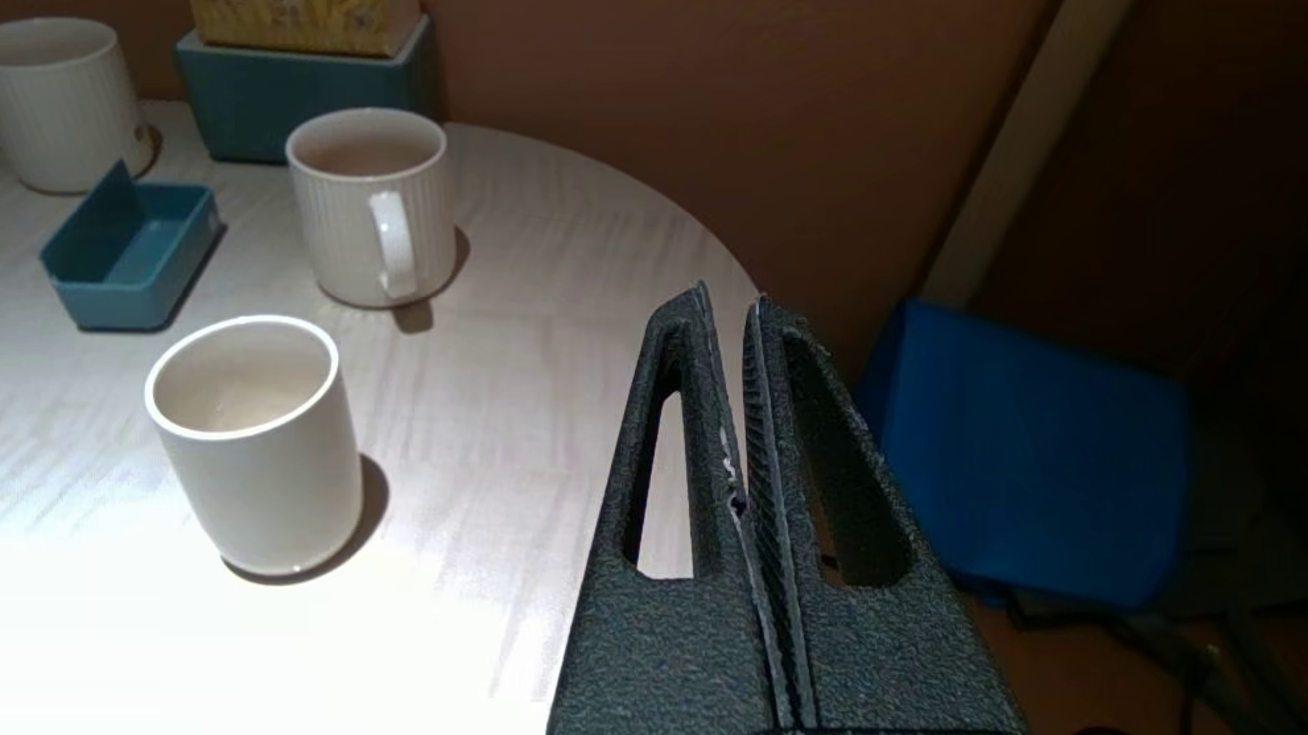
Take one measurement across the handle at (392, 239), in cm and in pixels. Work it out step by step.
Actual span ~ 6.2 cm
Endpoints: (386, 190), (401, 296)
Span in the image = sqrt((401 - 386)**2 + (296 - 190)**2) = 107 px
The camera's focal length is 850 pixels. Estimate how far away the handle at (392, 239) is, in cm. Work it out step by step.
Depth = focal length * actual span / span in the image = 850 * 6.2 / 107 = 49.3 cm
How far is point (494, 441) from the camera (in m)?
0.469
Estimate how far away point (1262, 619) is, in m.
0.765
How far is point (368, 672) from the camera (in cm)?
36.0
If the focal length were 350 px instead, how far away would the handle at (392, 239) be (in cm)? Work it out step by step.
Depth = focal length * actual span / span in the image = 350 * 6.2 / 107 = 20.3 cm
